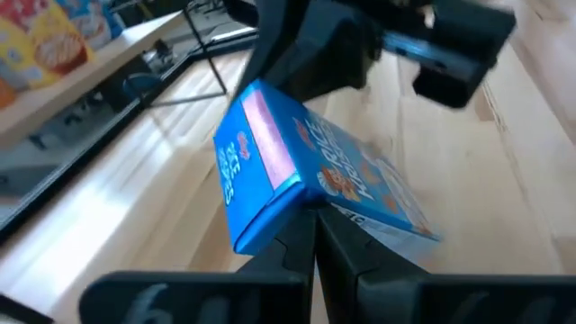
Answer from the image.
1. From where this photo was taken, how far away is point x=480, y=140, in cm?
Approximately 26.8cm.
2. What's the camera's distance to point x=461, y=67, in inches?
Roughly 5.4in.
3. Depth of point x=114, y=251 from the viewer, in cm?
Its depth is about 30.7cm.
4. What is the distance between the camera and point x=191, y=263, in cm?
Close to 26.3cm.
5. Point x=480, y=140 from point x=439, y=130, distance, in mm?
Somewhere around 39mm.
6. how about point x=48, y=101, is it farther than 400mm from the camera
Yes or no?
no
